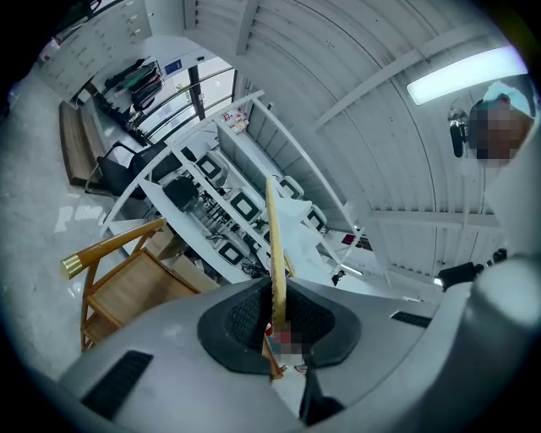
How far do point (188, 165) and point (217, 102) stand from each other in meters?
6.144

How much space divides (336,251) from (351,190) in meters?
1.185

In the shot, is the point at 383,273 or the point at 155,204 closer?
the point at 155,204

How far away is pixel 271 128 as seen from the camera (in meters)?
1.173

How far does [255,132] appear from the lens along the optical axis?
1.394 m

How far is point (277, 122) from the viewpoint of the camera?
1.029m

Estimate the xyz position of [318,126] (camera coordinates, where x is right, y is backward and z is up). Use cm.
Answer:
(65.1, -159.4, 131.0)

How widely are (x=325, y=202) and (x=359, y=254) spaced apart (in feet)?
12.210

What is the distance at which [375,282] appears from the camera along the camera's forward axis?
11.990 feet

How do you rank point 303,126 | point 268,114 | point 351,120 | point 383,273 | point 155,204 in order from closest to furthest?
point 155,204 → point 268,114 → point 351,120 → point 303,126 → point 383,273

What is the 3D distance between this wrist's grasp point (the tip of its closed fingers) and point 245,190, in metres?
1.029

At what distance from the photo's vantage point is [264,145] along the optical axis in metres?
1.509

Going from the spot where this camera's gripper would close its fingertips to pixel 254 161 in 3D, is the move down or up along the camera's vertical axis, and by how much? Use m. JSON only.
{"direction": "up", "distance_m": 0.495}

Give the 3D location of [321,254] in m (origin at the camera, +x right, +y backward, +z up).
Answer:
(0.653, -1.648, -0.521)

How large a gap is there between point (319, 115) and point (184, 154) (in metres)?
1.925

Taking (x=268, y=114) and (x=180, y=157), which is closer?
(x=180, y=157)

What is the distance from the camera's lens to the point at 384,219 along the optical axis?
6.118ft

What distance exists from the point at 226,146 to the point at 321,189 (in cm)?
115.0

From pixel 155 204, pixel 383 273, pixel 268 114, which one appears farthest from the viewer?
pixel 383 273

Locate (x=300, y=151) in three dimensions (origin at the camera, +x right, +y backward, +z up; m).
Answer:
(0.252, -1.117, 0.604)

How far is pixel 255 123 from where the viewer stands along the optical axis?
1.263 metres

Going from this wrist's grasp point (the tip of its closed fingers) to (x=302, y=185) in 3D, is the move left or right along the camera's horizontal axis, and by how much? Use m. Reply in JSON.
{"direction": "right", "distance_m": 0.357}

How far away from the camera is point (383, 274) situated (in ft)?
11.413

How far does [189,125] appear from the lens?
13.944ft

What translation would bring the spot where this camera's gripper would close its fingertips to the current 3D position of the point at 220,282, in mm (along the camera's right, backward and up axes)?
(-498, -939, -554)

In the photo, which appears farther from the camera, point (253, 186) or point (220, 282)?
point (253, 186)

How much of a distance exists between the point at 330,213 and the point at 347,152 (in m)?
1.119
